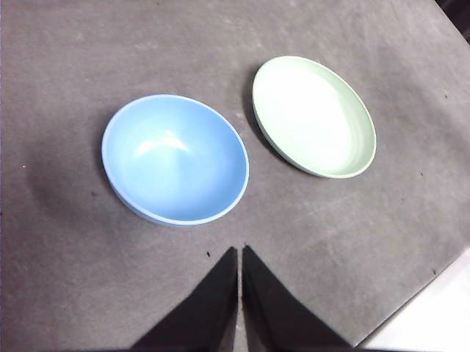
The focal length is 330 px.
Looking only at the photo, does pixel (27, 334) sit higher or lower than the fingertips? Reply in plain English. Pixel (27, 334) is lower in the photo.
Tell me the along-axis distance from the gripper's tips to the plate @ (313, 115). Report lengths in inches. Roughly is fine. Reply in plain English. The along-axis distance from the fingertips to the plate @ (313, 115) works out to 15 inches.
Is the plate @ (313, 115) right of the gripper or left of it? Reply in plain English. Relative to the end effector, the plate @ (313, 115) falls on the right.
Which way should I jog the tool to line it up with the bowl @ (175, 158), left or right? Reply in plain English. The bowl @ (175, 158) lies to the gripper's left.
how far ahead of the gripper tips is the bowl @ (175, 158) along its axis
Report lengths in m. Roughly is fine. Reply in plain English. Depth-wise, along the approach, the bowl @ (175, 158) lies in front of the fingers by 0.24 meters.
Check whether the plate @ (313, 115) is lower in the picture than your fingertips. No.
